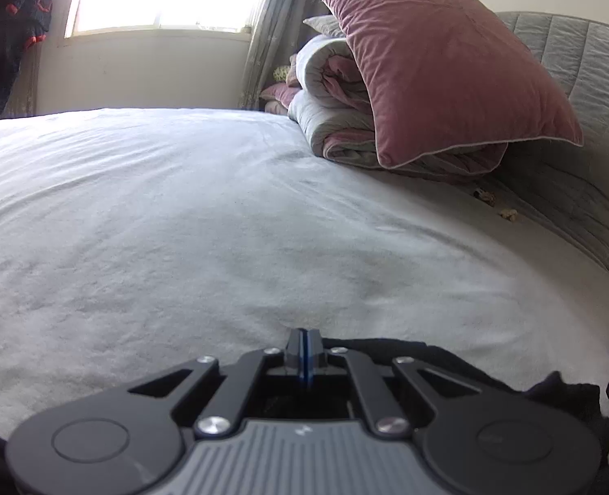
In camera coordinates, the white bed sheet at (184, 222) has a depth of twenty-six centimetres.
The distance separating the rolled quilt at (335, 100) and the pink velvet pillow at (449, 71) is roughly twenty-six centimetres.
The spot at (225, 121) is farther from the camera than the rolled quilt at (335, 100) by nineteen centimetres.
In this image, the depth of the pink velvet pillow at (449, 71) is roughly thirty-seven centimetres.
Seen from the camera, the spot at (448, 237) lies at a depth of thirty-three centimetres.
